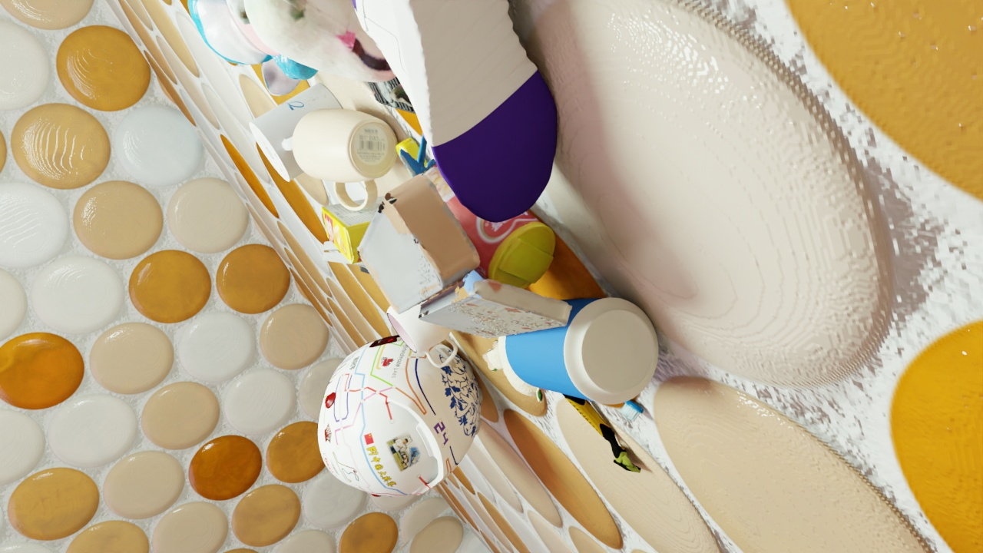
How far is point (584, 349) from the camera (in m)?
0.541
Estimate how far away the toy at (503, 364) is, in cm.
79.2
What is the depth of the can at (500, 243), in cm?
60.3
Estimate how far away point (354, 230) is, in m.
0.793
